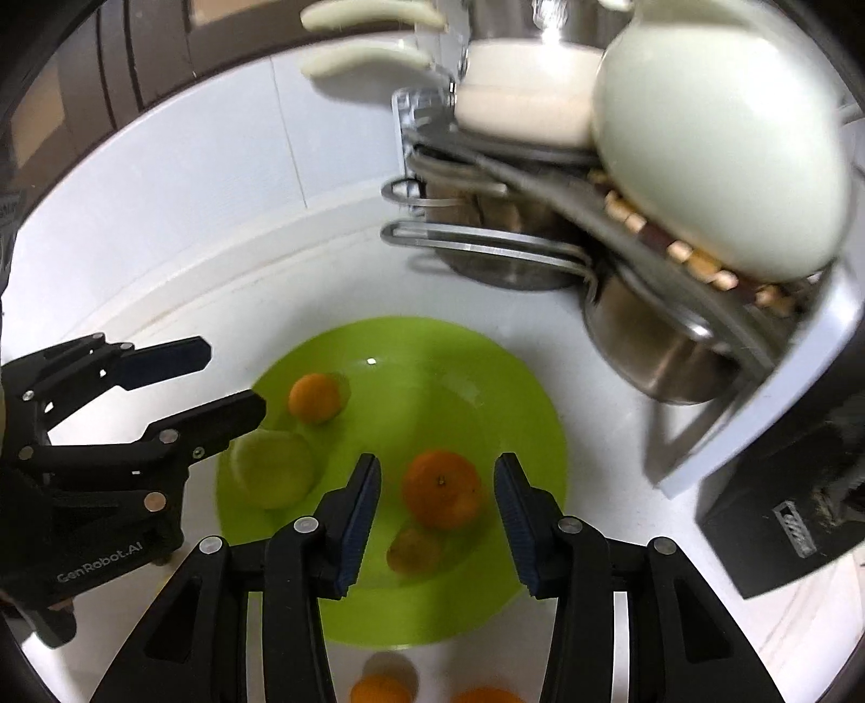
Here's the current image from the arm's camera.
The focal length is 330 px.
If you removed whichever of the green fruit located at 274,472 or the small orange located at 443,494 is further left in the image, which would remain?
The small orange

Tallying items from right to left across the image, does the small orange located at 443,494 get tallied before the green fruit located at 274,472?
Yes

